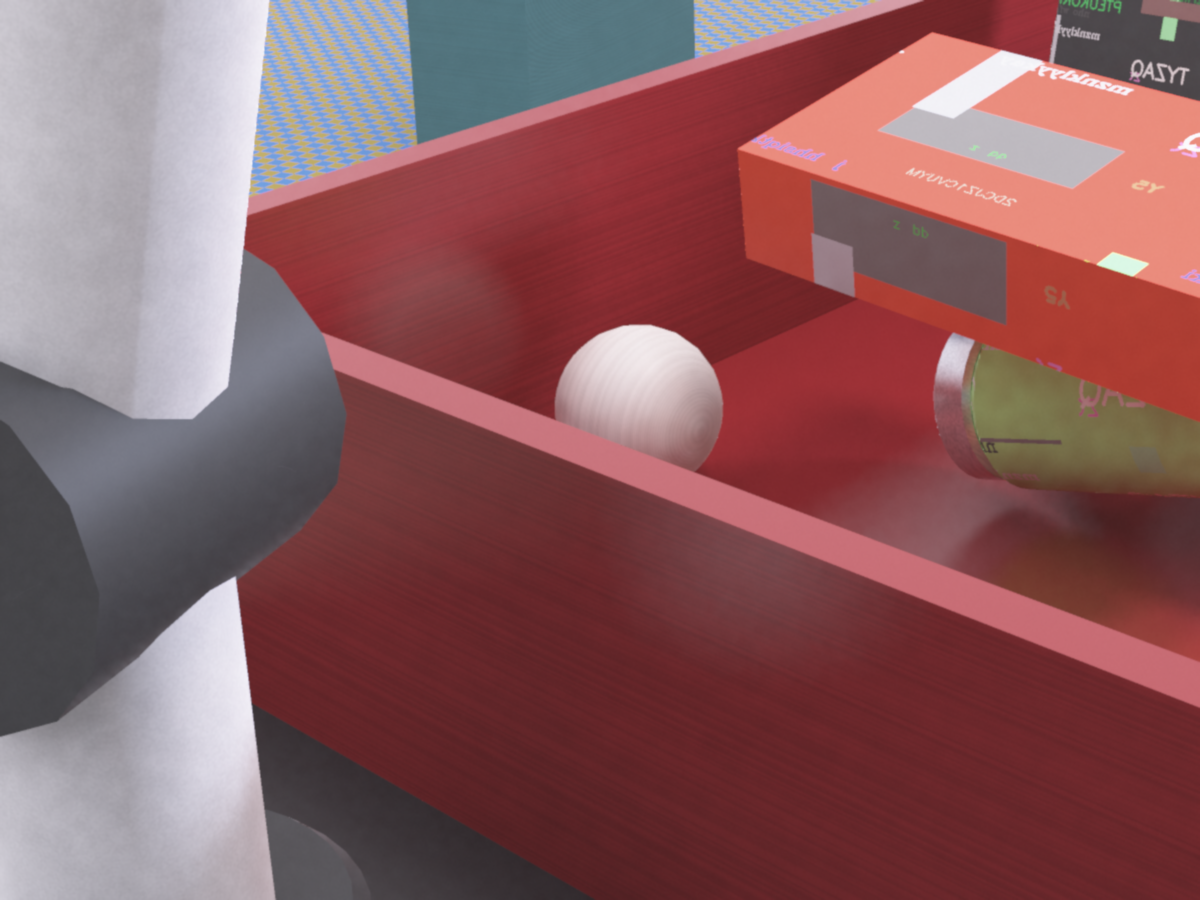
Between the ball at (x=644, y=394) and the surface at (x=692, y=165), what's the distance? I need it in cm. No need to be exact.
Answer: The distance is about 13 cm.
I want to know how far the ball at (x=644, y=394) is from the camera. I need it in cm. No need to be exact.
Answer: It's roughly 70 cm from the lens.
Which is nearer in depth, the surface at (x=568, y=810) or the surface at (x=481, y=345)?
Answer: The surface at (x=568, y=810) is nearer.
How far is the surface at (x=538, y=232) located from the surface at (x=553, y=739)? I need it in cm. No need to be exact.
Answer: Roughly 26 cm in a straight line.
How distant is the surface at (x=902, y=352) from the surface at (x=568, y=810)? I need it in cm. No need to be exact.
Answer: About 36 cm.
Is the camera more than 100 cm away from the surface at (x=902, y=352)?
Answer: no
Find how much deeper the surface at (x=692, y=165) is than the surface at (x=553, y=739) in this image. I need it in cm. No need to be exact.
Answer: Depth difference is 27 cm.
